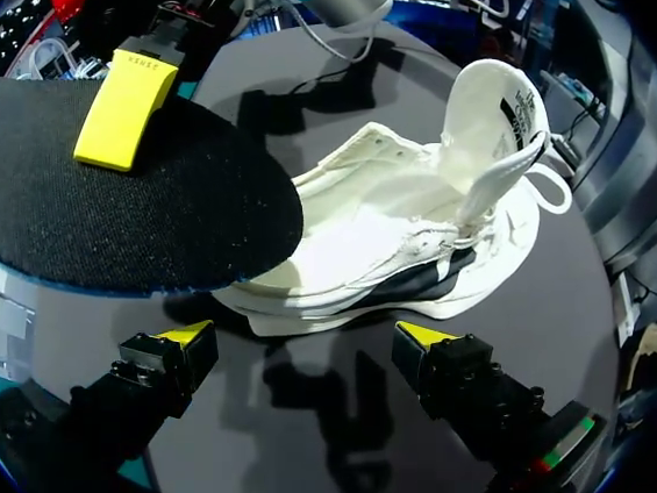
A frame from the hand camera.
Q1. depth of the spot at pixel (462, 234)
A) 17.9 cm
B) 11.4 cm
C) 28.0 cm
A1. B

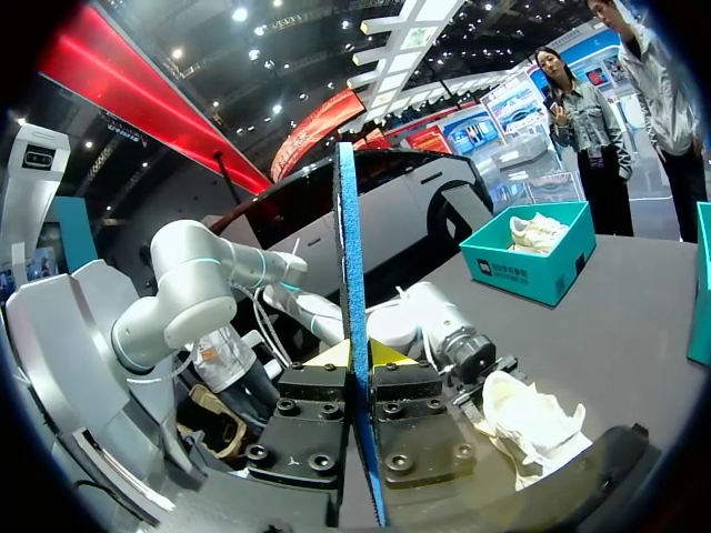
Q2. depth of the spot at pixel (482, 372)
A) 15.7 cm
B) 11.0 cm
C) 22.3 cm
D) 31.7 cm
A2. D

